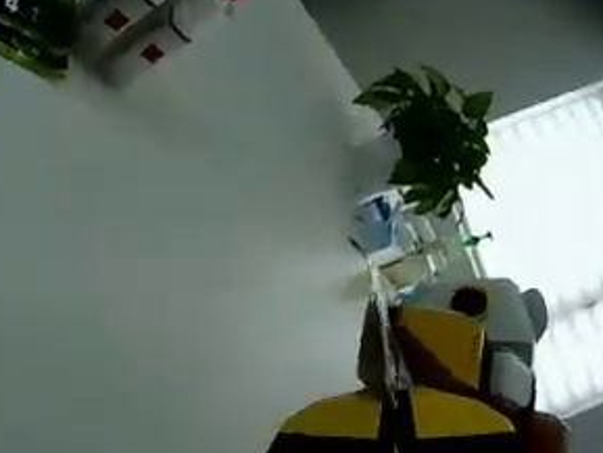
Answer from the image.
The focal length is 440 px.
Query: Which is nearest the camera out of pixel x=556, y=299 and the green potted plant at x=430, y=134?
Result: The green potted plant at x=430, y=134
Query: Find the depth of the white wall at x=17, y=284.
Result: ~8.3 inches
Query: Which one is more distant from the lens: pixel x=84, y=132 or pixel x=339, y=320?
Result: Pixel x=339, y=320
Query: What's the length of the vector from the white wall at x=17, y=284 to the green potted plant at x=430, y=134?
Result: ~36.5 inches
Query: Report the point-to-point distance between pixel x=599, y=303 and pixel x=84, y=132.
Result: ~96.1 inches
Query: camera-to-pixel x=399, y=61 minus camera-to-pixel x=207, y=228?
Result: ~85.4 inches
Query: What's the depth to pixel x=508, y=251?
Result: ~86.9 inches
